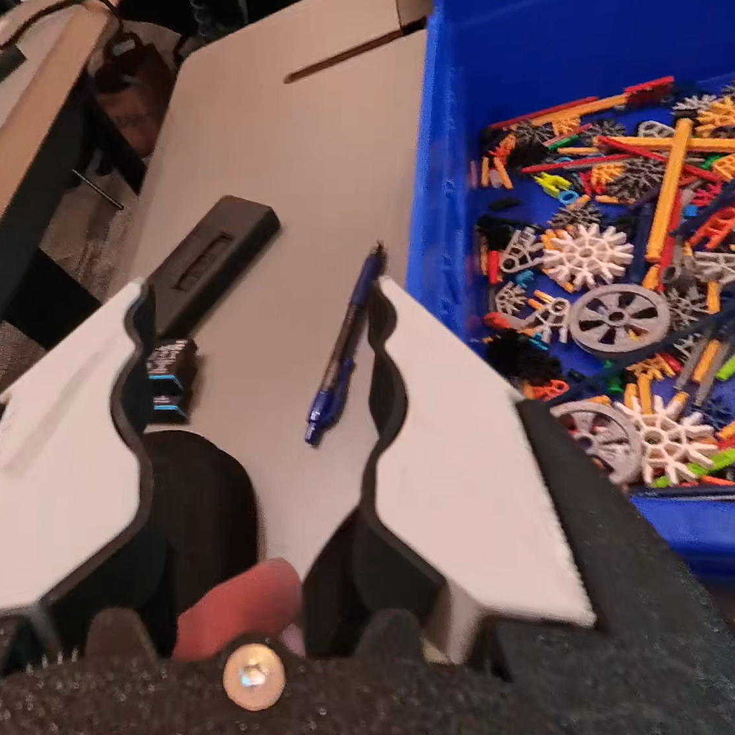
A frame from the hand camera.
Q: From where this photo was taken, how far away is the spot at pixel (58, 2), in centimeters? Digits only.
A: 44.3
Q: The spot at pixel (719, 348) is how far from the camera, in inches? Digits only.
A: 10.1
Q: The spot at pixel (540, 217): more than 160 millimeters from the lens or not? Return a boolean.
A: True
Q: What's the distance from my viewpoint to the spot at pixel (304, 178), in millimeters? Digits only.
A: 416
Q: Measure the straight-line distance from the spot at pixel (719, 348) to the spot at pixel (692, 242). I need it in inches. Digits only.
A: 2.3
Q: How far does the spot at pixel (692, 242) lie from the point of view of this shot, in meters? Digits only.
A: 0.283
